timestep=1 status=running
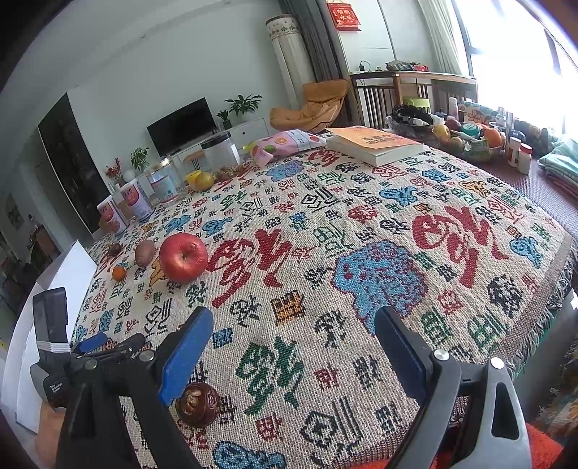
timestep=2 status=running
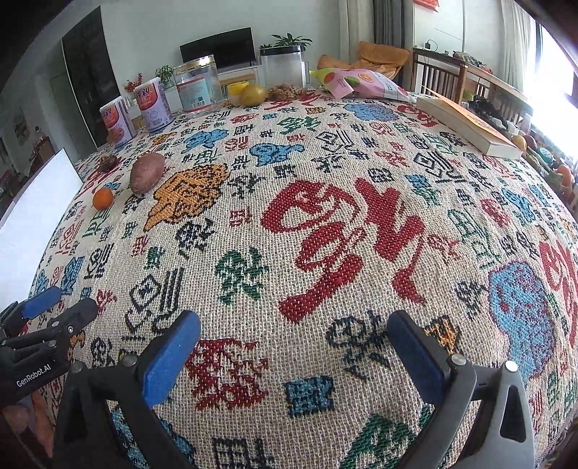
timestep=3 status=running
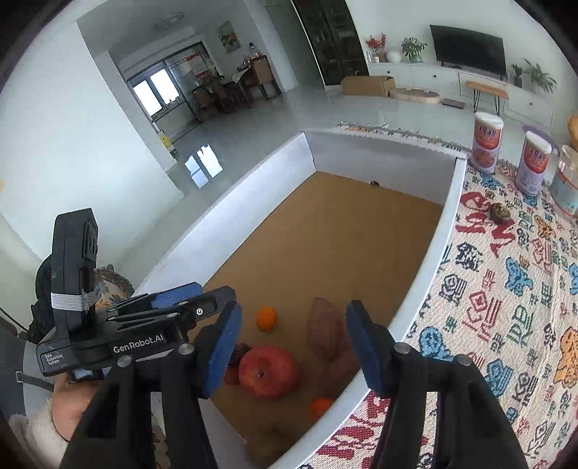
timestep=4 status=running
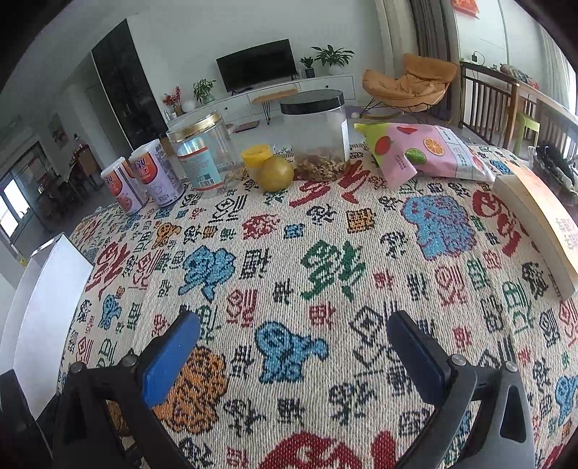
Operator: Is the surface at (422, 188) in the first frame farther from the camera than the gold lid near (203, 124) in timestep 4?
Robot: Yes.
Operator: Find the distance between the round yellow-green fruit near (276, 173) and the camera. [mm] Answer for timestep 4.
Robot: 290
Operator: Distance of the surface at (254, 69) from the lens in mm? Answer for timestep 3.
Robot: 2976
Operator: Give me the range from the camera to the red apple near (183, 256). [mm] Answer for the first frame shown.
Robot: 266
